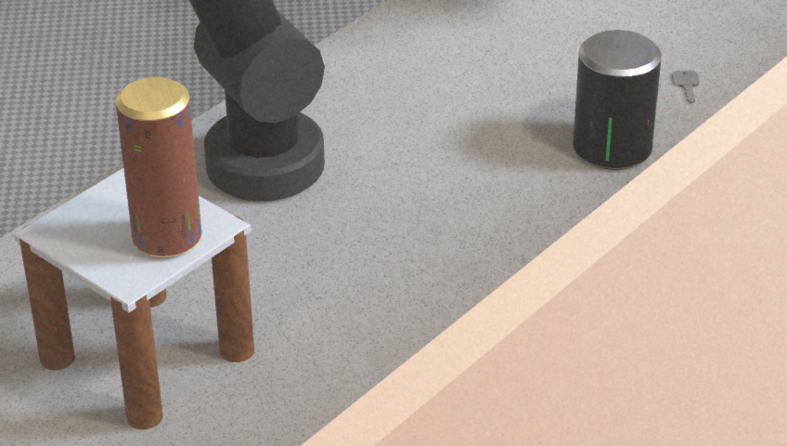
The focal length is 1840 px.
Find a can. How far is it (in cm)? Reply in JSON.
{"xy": [616, 98], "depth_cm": 164.7}
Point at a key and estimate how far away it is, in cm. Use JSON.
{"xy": [686, 82], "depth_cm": 180.7}
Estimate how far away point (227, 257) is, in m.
1.43
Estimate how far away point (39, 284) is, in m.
1.44
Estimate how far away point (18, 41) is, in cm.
326.2
